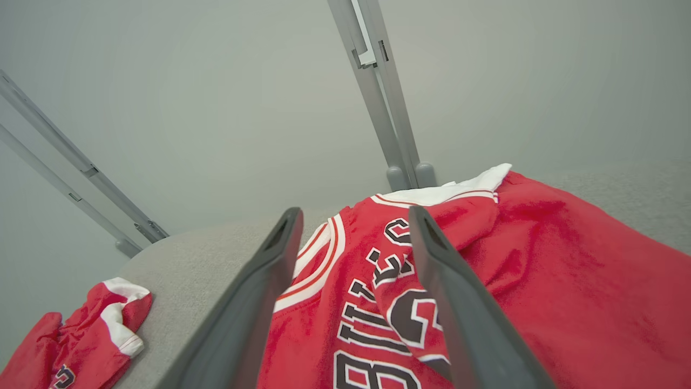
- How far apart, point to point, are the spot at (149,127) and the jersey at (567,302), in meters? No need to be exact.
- 0.94 m
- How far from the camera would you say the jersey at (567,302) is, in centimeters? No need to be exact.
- 17 cm
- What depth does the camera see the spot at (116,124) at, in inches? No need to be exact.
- 30 in
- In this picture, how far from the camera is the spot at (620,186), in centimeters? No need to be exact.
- 23 cm
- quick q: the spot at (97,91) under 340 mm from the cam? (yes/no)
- No
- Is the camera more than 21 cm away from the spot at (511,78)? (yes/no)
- Yes
